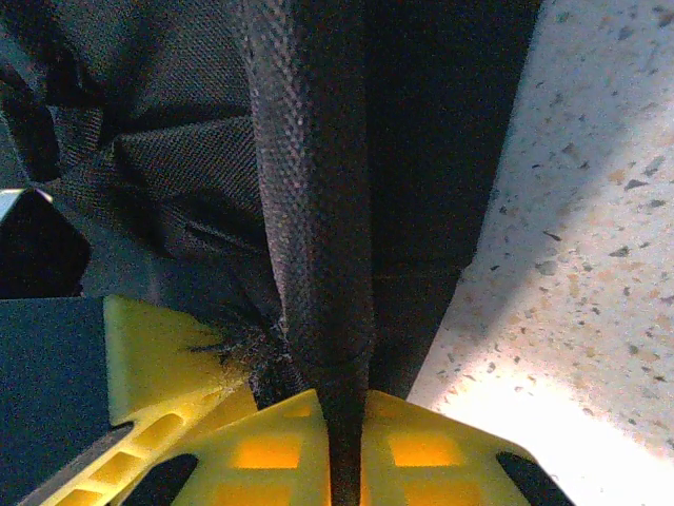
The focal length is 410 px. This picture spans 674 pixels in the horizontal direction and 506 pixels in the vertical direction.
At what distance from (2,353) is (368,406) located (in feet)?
0.271

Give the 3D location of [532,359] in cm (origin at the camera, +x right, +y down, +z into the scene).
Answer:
(4.6, 2.4, 9.7)

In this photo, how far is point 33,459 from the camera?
82 millimetres

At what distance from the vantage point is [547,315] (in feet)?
0.304

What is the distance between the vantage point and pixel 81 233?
0.586 ft

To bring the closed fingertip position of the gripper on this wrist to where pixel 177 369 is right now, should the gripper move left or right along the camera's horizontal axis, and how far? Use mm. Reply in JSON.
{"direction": "left", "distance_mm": 41}

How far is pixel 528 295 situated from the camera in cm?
9.5

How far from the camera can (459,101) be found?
0.092 metres

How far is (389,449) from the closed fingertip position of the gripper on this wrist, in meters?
0.029

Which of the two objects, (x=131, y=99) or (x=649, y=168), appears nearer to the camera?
(x=649, y=168)

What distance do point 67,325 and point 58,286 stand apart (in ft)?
0.271

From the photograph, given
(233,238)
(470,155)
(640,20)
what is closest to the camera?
(640,20)

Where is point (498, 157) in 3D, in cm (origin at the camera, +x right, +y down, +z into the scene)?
(3.7, -2.3, 9.4)

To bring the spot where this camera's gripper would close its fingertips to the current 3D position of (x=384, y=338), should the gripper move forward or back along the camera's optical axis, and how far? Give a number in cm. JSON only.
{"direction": "forward", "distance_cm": 2.6}

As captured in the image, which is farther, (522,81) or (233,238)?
(233,238)

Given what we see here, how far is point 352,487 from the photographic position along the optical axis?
0.283ft

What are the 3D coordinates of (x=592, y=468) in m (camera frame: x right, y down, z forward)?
(0.057, 0.047, 0.091)

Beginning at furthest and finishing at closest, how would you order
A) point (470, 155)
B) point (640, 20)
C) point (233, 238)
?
point (233, 238), point (470, 155), point (640, 20)

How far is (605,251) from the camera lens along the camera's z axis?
0.269 feet

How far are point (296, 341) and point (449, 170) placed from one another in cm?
5.4

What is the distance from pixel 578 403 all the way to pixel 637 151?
54mm

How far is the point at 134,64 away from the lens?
128 millimetres

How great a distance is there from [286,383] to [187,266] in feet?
0.190

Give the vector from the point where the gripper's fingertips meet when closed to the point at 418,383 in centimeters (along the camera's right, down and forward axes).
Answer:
(2.3, 0.3, 3.1)

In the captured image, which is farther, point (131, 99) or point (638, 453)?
point (131, 99)

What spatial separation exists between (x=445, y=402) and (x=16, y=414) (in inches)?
4.09

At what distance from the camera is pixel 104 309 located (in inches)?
3.91
